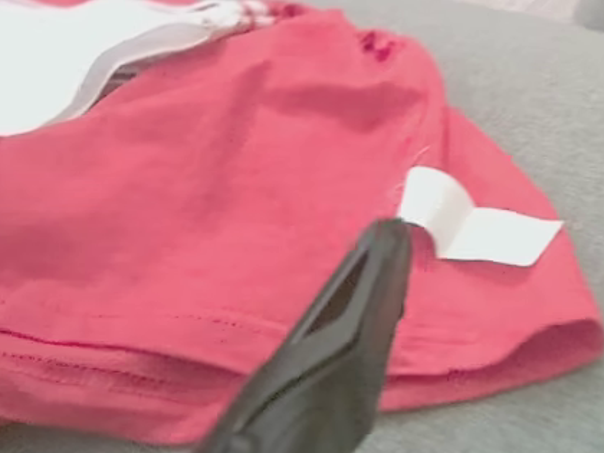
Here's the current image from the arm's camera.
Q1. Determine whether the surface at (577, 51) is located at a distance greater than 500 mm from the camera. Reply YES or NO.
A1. NO

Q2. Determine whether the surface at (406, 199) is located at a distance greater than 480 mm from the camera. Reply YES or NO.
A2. NO

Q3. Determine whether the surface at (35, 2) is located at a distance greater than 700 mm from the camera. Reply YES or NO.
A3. NO

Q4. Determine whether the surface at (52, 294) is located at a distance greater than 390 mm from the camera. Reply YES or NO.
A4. NO

